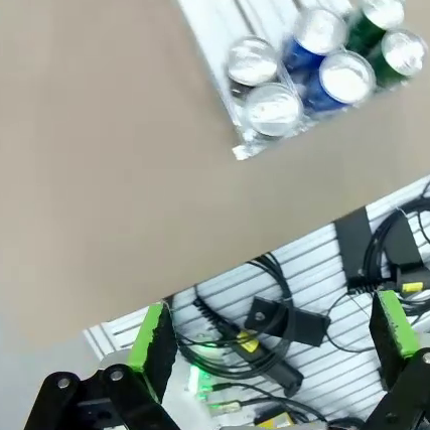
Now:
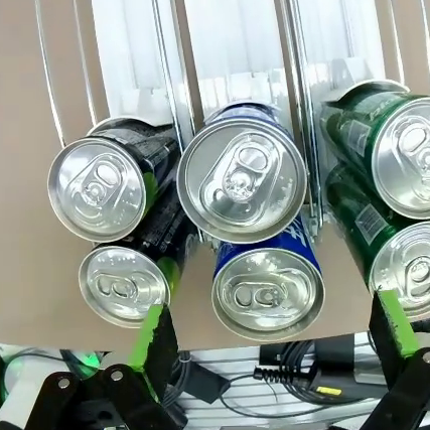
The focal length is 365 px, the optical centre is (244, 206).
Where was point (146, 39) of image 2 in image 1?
[223, 29]
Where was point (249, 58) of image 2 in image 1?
[282, 26]
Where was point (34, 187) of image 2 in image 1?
[162, 141]
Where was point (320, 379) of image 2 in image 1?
[402, 277]
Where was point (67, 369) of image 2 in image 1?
[183, 357]
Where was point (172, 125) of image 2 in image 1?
hidden
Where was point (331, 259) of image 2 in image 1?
[369, 129]
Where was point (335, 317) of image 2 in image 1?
[389, 173]
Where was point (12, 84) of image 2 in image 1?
[134, 77]
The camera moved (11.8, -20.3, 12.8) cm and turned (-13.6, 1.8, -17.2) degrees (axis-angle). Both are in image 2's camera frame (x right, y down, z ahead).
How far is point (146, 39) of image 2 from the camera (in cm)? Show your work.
Match in image 1: (223, 29)
Lens distortion: too large to triangulate
Depth ≈ 24.7 cm
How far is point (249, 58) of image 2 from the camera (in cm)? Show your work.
Match in image 1: (282, 26)
Lens distortion: too large to triangulate
Depth ≈ 25.1 cm
